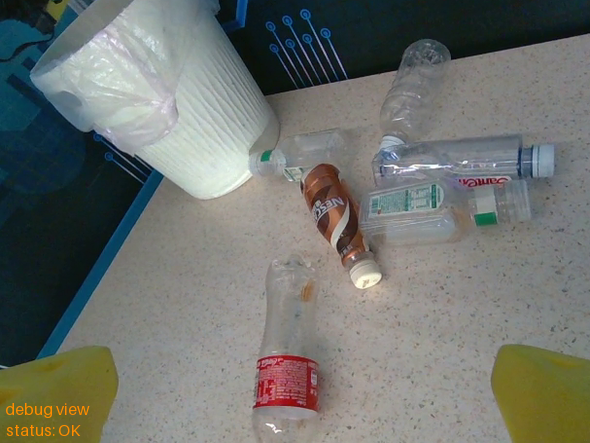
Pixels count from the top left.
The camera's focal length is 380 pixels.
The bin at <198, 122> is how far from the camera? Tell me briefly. Roughly 54.4 cm from the viewpoint.
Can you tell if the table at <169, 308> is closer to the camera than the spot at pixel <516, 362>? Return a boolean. False
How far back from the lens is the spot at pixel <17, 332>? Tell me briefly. Looks like 68.2 cm.
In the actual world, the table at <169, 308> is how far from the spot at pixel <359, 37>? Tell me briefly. Around 51.4 cm, point to point.
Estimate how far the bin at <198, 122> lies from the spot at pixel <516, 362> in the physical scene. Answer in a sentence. The distance is about 52.6 cm.
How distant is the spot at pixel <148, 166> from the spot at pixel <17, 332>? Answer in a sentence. It's about 41.2 cm.
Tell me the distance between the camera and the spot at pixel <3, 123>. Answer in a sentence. It's 65.1 cm away.
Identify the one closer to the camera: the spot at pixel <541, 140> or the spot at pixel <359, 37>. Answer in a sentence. That's the spot at pixel <541, 140>.
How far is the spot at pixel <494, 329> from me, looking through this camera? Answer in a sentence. That's 33.7 cm.
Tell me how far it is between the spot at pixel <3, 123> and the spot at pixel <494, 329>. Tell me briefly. Looks like 79.5 cm.
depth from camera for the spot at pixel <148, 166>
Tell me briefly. Around 87.0 cm.
